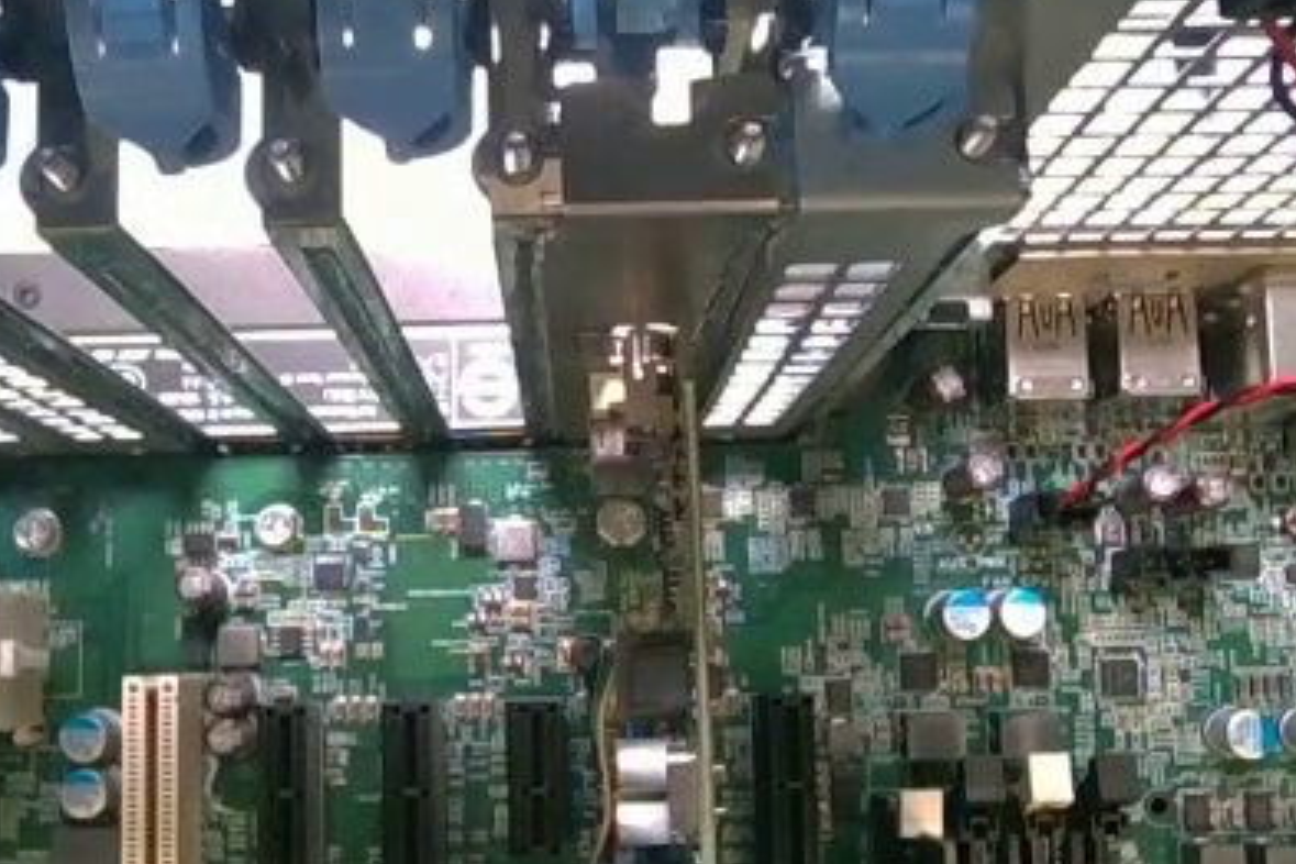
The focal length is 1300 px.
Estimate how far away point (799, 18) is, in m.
0.112
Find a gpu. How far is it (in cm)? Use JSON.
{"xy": [651, 733], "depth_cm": 15.6}
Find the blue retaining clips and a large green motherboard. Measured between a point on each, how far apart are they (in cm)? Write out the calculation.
Blue retaining clips: pixel (150, 24), depth ~ 10.2 cm
Large green motherboard: pixel (1139, 733), depth ~ 21.6 cm
Difference across the image ~ 15.0 cm
Depth difference = 21.6 - 10.2 = 11.4 cm
Total distance = sqrt(difference across the image**2 + depth difference**2) = sqrt(15.0**2 + 11.4**2) = 18.8 cm
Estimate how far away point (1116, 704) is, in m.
0.216
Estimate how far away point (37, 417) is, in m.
0.195
